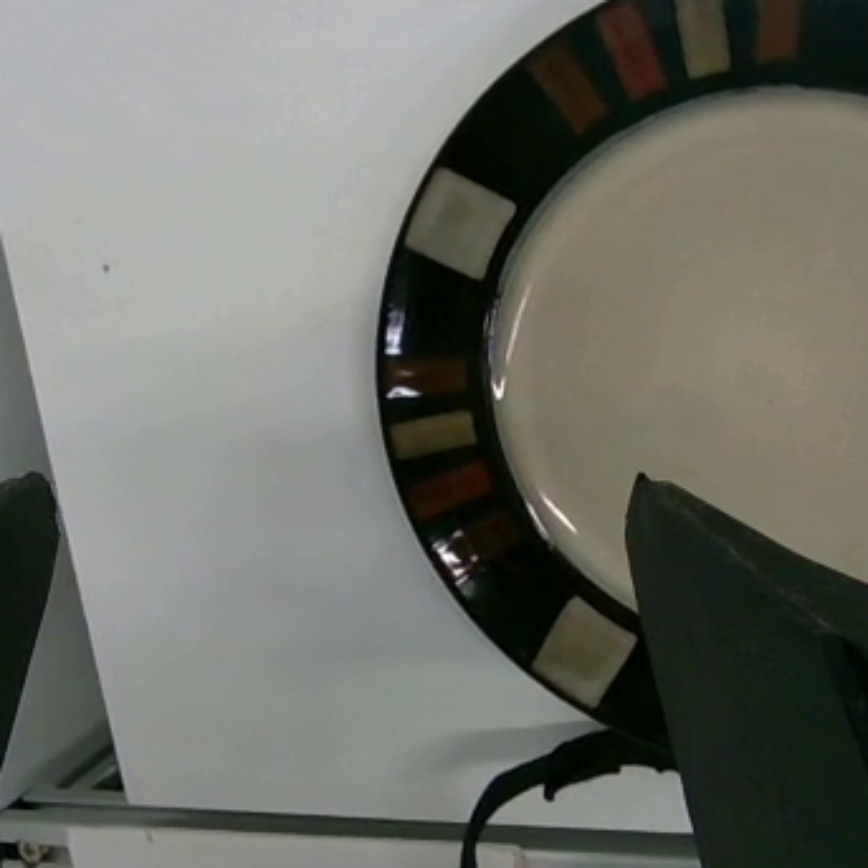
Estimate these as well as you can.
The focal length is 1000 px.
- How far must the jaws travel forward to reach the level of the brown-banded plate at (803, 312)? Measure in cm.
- It's 10.9 cm.
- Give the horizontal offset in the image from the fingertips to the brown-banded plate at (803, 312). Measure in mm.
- About 125 mm to the right.
